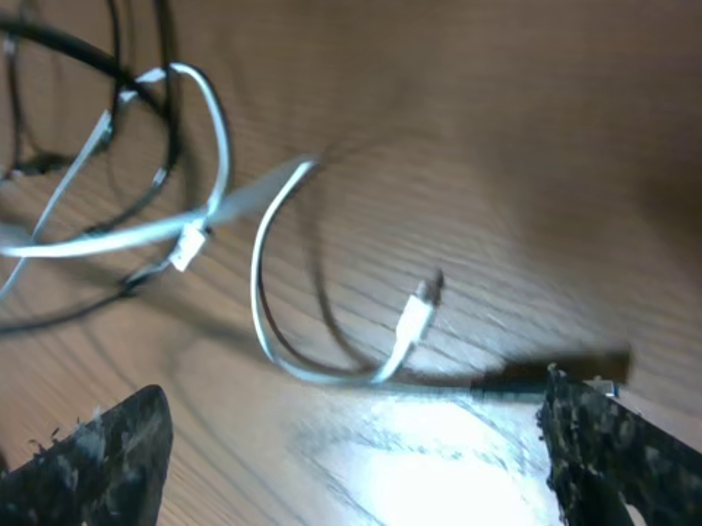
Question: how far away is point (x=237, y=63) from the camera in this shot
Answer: Around 22.9 centimetres.

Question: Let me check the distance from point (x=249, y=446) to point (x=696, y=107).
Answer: Around 22.2 centimetres.

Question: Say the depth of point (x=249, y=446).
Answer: Around 23.0 centimetres.

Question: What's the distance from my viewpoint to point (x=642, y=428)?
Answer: Around 7.0 centimetres.

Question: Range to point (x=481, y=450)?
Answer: Around 17.4 centimetres.

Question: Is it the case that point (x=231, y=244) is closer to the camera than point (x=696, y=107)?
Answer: No.

